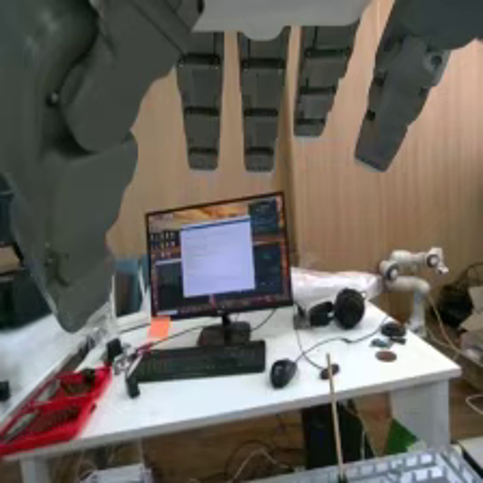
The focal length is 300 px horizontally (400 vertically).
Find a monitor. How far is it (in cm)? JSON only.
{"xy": [223, 259], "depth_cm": 110.4}
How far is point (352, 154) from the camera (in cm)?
260.2
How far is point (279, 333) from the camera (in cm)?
110.3
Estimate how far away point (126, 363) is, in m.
1.036
